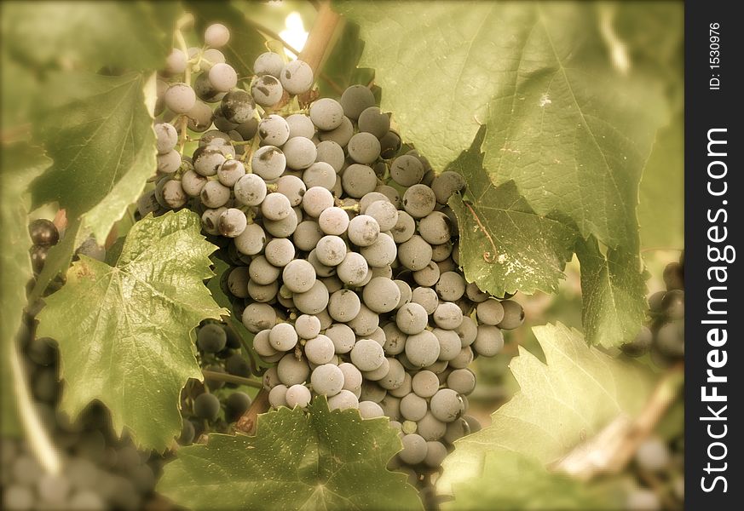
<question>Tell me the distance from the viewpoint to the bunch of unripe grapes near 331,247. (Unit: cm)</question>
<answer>41.5 cm</answer>
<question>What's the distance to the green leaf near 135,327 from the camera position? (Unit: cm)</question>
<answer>41.9 cm</answer>
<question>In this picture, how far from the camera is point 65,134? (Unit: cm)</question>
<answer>39.5 cm</answer>
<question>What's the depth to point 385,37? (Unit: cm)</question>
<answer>39.7 cm</answer>
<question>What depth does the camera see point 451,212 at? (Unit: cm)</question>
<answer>45.7 cm</answer>
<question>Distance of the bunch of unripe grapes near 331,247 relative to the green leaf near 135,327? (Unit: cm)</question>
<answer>8.3 cm</answer>
